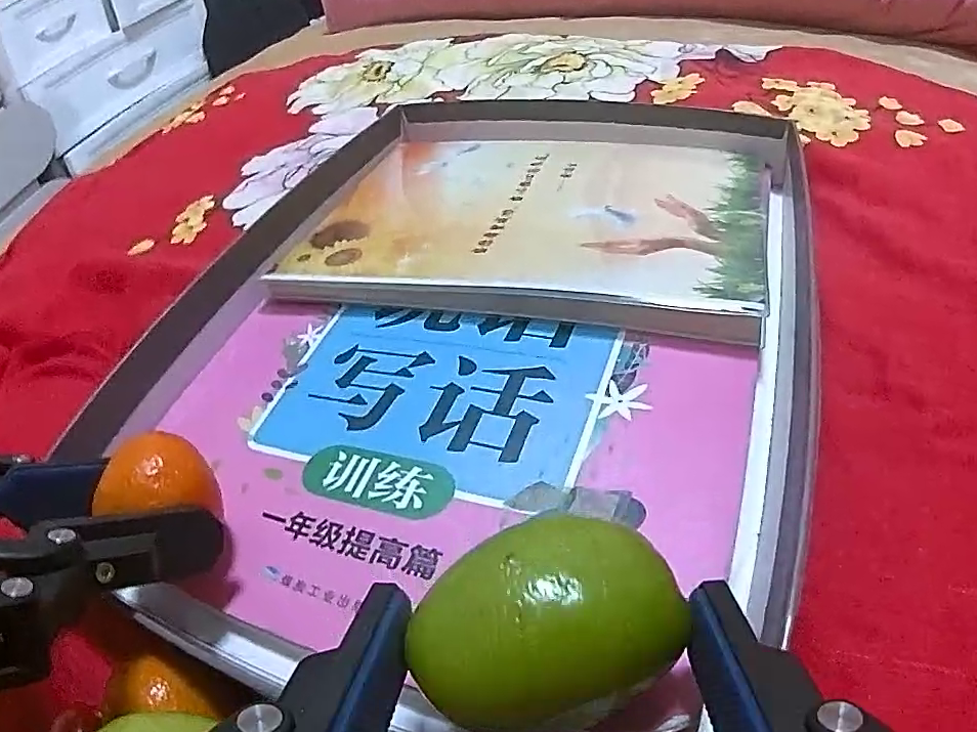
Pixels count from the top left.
[INFO] the green fruit measured width: 1.9 inches.
[INFO] the orange vs the green fruit nearer camera: The green fruit.
